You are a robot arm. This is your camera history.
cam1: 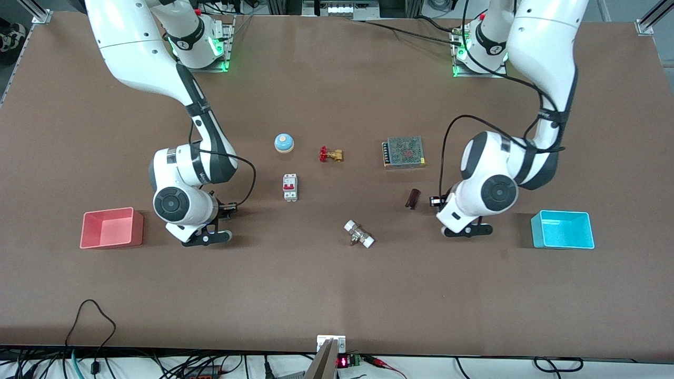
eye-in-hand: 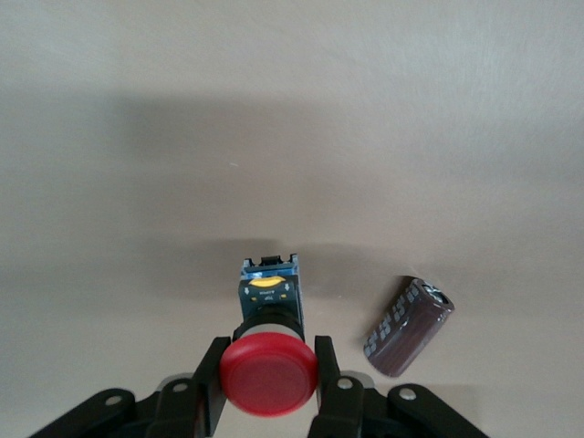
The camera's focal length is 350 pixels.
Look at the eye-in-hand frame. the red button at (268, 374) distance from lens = 131 millimetres.
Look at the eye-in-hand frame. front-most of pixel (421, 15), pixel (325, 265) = Pixel (421, 15).
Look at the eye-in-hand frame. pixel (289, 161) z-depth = 208 millimetres.
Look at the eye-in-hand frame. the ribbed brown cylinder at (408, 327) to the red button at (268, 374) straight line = 119 millimetres.
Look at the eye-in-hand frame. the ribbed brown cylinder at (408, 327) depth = 219 millimetres.
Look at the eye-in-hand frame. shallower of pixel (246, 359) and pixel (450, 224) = Pixel (246, 359).
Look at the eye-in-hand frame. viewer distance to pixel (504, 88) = 193 millimetres.
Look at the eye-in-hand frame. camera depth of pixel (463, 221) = 220 millimetres.
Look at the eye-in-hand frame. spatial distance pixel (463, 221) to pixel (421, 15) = 120 millimetres.
